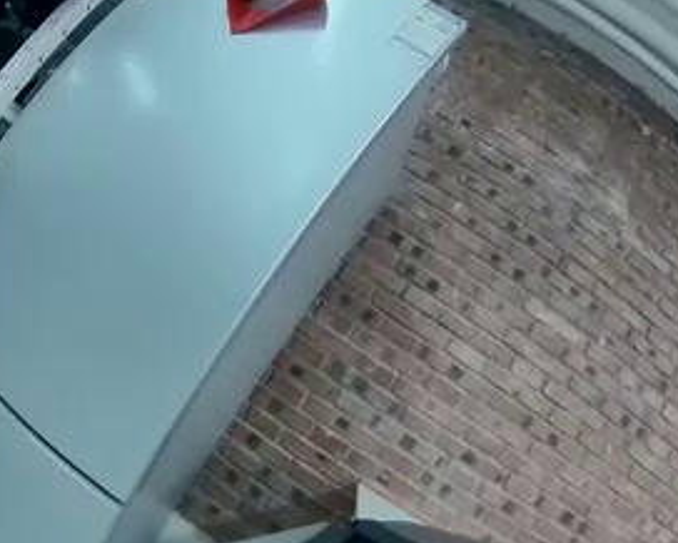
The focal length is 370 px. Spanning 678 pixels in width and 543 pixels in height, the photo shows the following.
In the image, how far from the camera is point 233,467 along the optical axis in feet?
3.05

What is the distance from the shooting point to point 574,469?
0.90m

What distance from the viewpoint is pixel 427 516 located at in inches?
34.53

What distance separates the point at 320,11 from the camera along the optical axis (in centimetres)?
52.8

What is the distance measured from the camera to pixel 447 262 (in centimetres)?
107.2

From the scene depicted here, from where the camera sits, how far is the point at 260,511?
2.928ft

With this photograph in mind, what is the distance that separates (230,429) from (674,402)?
4.652ft

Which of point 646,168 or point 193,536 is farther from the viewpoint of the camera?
point 646,168

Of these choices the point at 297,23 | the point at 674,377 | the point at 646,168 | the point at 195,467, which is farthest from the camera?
the point at 646,168

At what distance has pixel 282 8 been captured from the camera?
20.37 inches

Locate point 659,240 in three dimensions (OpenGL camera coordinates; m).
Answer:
(1.102, 0.153, -1.085)

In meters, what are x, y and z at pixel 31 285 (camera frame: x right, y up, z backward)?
(-0.410, -0.002, -0.426)

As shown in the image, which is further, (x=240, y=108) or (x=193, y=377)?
(x=240, y=108)

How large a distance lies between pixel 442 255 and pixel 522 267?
0.25 m

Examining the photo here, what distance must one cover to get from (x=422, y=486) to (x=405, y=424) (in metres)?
0.18

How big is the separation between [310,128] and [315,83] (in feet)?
0.24

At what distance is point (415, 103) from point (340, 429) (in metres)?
0.80

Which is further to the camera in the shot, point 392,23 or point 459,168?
point 459,168

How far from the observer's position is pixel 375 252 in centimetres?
108.3

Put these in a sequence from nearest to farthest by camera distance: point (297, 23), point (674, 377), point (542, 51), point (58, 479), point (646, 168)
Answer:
point (58, 479) → point (297, 23) → point (674, 377) → point (646, 168) → point (542, 51)

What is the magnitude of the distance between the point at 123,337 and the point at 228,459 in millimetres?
688

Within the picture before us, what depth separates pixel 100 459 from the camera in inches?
14.79

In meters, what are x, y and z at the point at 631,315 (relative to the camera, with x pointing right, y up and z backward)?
(0.935, -0.105, -1.018)
